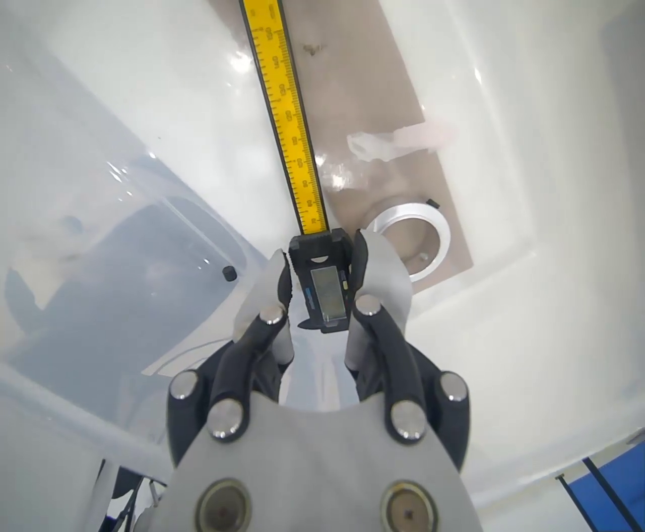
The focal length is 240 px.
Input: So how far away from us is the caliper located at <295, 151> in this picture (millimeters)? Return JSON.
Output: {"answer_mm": 110}
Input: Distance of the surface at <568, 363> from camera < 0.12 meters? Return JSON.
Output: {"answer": false}
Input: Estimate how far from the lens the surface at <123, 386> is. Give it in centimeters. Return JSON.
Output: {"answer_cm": 21}
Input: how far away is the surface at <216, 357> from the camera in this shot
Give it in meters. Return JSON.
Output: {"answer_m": 0.08}
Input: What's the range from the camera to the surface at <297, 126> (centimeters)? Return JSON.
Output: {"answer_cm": 10}
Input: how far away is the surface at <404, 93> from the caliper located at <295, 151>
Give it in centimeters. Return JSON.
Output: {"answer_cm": 6}
